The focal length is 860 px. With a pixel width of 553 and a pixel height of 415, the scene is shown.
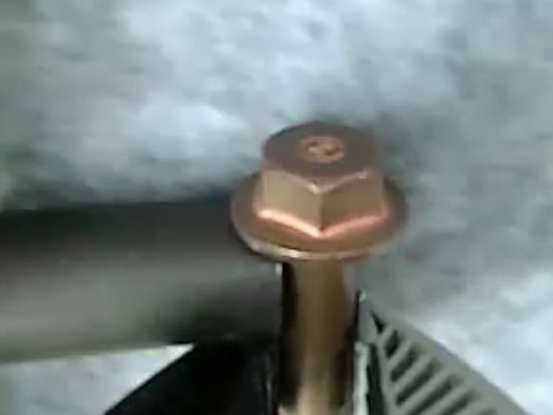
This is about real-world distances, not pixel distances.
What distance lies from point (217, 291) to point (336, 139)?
2.3 centimetres

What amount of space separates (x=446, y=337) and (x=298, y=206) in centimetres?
4.6

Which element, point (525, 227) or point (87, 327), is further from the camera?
point (525, 227)

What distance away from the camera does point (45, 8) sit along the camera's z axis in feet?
0.318

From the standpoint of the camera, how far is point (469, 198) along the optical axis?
0.391ft

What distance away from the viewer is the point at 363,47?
105 mm

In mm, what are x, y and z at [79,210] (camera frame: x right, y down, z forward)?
(-24, 0, 107)

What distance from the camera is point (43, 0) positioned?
0.317 feet

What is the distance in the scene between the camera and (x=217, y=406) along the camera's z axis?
107 millimetres

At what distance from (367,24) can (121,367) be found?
0.197 ft

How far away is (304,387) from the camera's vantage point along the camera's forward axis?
11.9cm

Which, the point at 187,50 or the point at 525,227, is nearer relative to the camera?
the point at 187,50

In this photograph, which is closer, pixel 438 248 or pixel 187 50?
pixel 187 50

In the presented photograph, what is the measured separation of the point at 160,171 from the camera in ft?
0.360

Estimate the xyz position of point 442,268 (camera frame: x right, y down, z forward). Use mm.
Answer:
(24, 9, 125)

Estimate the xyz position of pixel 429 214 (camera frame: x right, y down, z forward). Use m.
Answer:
(0.021, 0.001, 0.120)

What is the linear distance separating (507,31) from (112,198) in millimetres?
54

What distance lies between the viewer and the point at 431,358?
4.40 inches

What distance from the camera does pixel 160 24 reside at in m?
0.100
